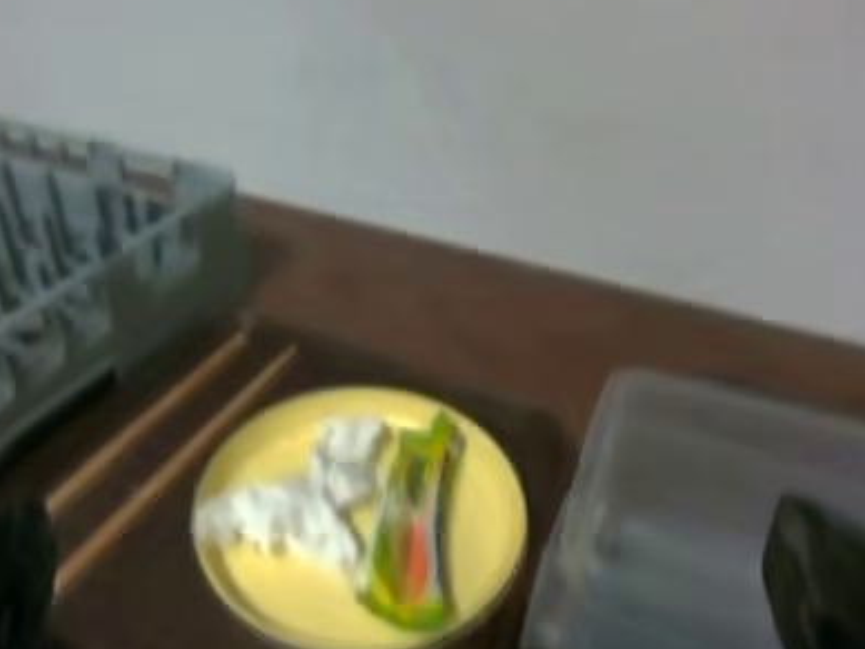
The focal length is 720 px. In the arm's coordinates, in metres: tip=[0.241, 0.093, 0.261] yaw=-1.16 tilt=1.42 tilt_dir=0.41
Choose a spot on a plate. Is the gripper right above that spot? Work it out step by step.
Plate: pixel (361, 527)
Spot straight below the gripper: below the image
Error right in the image ≈ -0.028 m
Error up in the image ≈ 0.206 m
Image right, in the arm's axes = (cos(yaw), sin(yaw)) = (cos(-1.16), sin(-1.16)) = (0.399, -0.917)
Image up, in the arm's axes = (-sin(yaw), cos(yaw)) = (0.917, 0.399)
Move = error right × image right + error up × image up = -0.028 × (0.399, -0.917) + 0.206 × (0.917, 0.399) = (0.178, 0.108) m
Target = tip + move = (0.241, 0.093) + (0.178, 0.108) = (0.419, 0.201) m
Length of the move = √(0.178² + 0.108²) = 0.208 m
Lined up (within 0.02 m)? 0.208 ≥ 0.02, so no
